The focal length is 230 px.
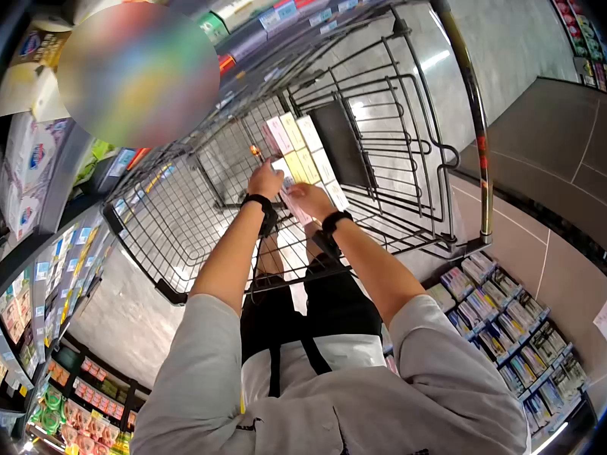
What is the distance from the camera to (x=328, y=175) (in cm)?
63.1

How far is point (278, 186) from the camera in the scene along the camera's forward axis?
529 millimetres

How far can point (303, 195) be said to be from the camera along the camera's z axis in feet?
1.69

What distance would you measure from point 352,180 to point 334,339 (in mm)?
408

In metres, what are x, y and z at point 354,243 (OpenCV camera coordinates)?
(0.088, 0.027, 0.393)

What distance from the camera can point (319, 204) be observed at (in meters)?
0.49

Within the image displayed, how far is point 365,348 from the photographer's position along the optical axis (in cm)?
51.8

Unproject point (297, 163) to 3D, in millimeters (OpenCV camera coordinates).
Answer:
(-14, -172, 612)

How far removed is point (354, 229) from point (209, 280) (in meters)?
0.26

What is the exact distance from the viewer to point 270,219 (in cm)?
50.6

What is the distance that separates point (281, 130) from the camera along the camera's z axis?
0.56 metres

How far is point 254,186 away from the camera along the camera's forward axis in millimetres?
524

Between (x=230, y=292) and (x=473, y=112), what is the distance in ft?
1.61

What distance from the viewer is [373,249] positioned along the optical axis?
364mm

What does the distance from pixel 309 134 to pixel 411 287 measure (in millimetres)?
446

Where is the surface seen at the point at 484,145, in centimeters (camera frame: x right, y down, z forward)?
(31.5, -14.2, 29.5)
